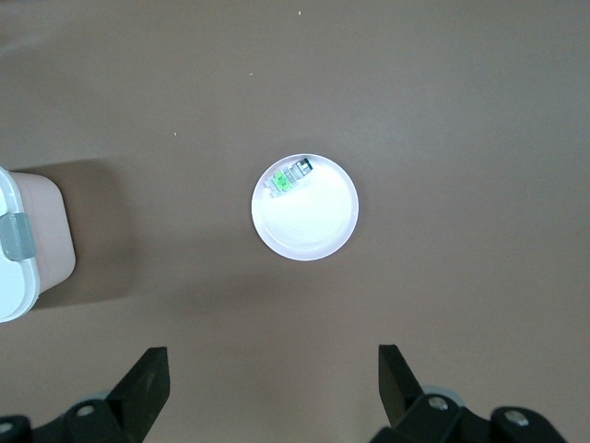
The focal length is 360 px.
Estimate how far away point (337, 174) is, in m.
0.617
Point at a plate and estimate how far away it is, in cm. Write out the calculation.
Position in the image: (306, 223)
Edges: (252, 207), (358, 207)
Apparent span = 358 - 252 = 106 px
Real span ~ 18.4 cm
Distance = focal length * real span / apparent span = 360 * 18.4 / 106 = 62.5 cm
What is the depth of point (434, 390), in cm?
66.6
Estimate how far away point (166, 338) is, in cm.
66.8
